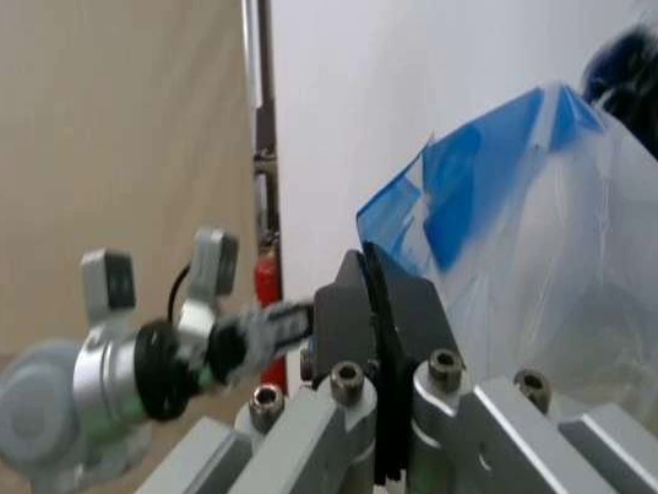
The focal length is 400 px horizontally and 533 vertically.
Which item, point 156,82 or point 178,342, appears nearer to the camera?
point 178,342

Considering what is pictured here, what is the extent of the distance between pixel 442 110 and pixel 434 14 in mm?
89

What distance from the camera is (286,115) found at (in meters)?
0.906

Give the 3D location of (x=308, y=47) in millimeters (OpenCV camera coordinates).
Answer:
(-41, -292, 783)

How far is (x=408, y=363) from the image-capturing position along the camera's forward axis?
0.293 feet

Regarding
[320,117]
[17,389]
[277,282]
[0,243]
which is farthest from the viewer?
[0,243]

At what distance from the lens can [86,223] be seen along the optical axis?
1.845 metres

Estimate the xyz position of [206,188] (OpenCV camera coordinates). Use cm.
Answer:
(-62.2, -22.4, 201.4)

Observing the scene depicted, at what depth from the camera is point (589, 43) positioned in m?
0.335

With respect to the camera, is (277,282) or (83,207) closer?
(277,282)

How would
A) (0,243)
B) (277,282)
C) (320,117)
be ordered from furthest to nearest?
(0,243), (277,282), (320,117)

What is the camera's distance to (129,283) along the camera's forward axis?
14.37 inches

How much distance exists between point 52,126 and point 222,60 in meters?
0.795

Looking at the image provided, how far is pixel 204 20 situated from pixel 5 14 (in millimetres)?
803

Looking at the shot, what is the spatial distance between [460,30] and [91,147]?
1854 mm

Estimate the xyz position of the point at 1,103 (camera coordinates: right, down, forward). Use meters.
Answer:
(-1.390, -0.456, 1.671)

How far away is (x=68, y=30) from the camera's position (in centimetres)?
175.0

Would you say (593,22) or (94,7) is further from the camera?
(94,7)

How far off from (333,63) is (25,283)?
1787 millimetres

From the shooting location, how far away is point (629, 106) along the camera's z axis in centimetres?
29.0

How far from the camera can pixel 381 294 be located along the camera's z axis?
11.3cm

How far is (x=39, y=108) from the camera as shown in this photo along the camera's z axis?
1.727 metres

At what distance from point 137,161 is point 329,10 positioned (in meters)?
1.502
